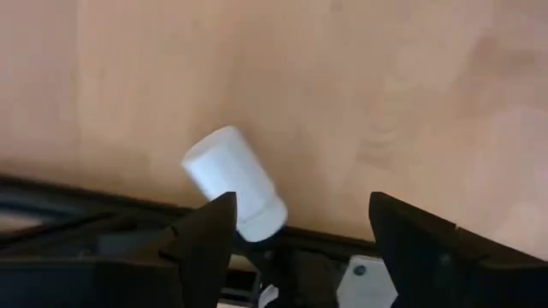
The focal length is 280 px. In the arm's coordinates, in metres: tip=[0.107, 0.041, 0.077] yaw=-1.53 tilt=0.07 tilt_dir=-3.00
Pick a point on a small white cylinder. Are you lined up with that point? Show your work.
Small white cylinder: at (231, 184)
Spot straight below the gripper: (290, 128)
Gap right in the image ≈ -0.037 m
Gap up in the image ≈ -0.027 m
Image right, in the arm's axes = (cos(yaw), sin(yaw)) = (cos(-1.53), sin(-1.53)) = (0.041, -0.999)
Image up, in the arm's axes = (-sin(yaw), cos(yaw)) = (0.999, 0.041)
Move = gap right · image right + gap up · image up = -0.037 · (0.041, -0.999) + (-0.027) · (0.999, 0.041) = (-0.028, 0.036) m
Goal = tip + move = (0.107, 0.041) + (-0.028, 0.036) = (0.079, 0.077) m
Distance to move = √((-0.028)² + 0.036²) = 0.046 m
Lined up (within 0.02 m)? 0.046 ≥ 0.02, so no
